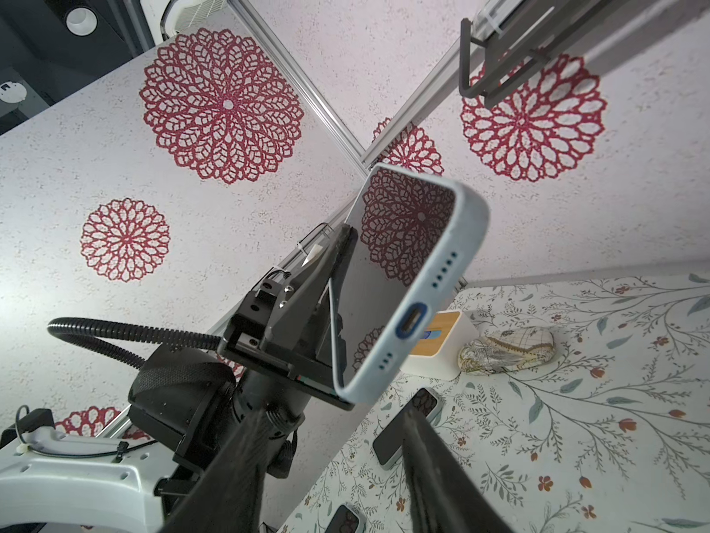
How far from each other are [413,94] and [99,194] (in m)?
0.678

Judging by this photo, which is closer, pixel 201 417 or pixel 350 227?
pixel 350 227

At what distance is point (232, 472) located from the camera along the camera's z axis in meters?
0.067

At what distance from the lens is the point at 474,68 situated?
0.434 m

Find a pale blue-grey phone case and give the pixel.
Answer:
[463,231]

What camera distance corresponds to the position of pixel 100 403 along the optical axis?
569 mm

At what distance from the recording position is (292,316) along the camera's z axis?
0.602ft

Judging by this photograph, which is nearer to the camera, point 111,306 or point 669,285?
point 669,285

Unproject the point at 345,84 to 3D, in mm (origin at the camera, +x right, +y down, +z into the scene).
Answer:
(-26, -404, 697)

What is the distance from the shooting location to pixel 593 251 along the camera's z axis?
0.550 m

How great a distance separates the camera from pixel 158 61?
67.2cm

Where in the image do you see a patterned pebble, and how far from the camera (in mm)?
(506, 349), 495 mm

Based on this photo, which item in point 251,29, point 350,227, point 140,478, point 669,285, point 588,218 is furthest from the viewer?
point 251,29

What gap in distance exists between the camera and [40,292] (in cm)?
55.1

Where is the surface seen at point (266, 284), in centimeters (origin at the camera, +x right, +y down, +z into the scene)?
(-7.1, 1.4, 23.5)

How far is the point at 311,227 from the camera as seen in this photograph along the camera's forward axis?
2.500 feet

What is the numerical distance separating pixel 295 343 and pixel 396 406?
20.66 inches

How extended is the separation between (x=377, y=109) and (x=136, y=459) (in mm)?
692

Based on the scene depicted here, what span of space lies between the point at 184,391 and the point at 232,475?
0.188 m
